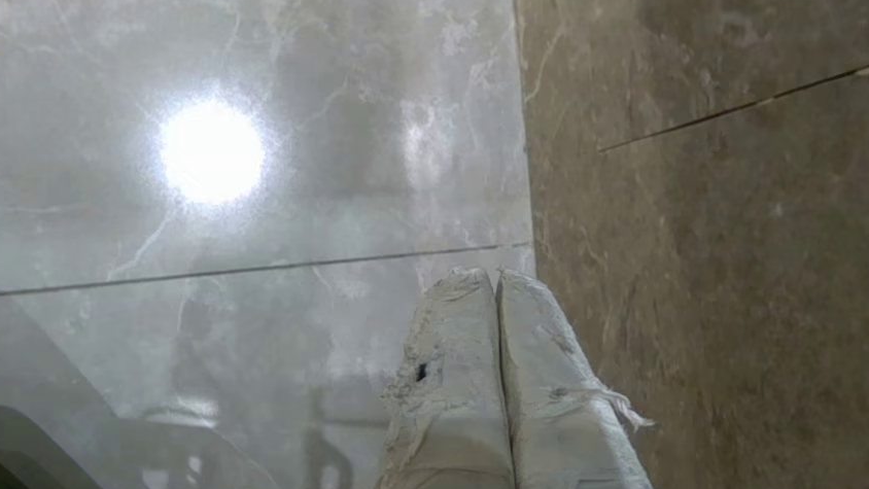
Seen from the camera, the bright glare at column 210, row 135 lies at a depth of 60 cm.
